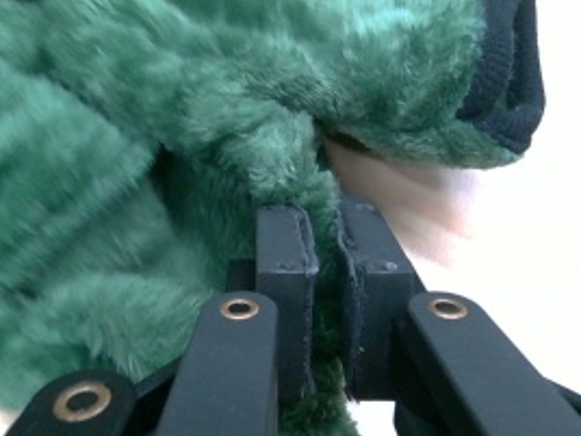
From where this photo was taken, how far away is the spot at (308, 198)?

About 9.6 centimeters

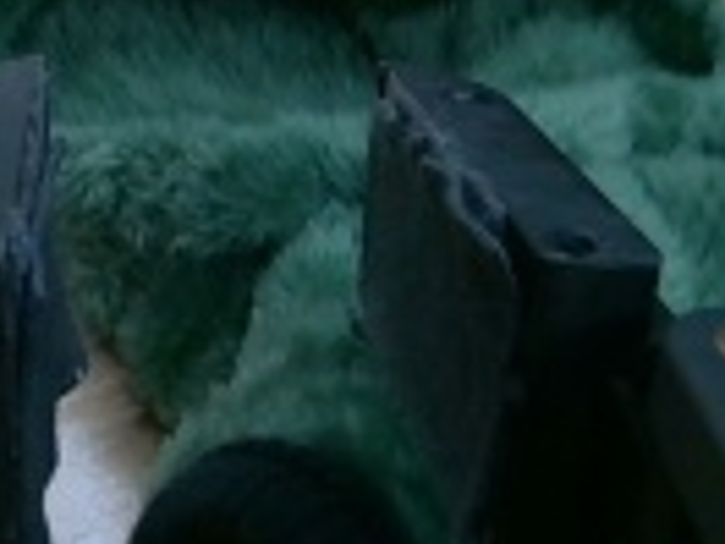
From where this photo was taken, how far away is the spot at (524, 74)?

About 19.3 centimeters

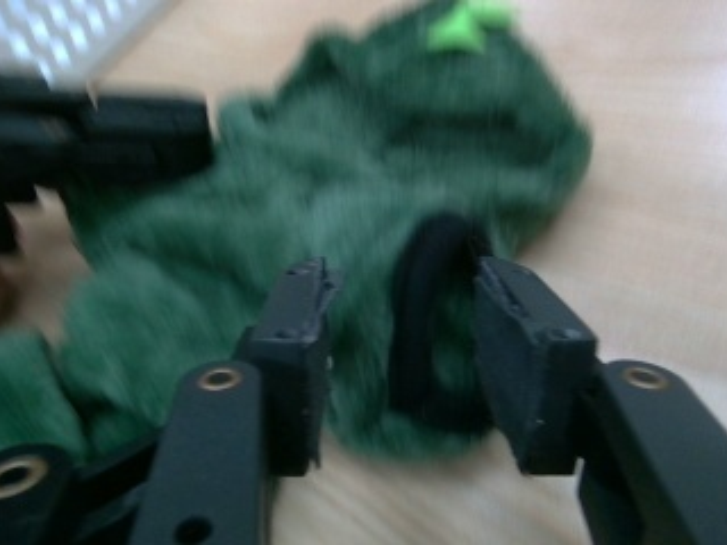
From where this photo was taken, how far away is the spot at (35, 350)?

About 14.1 centimeters

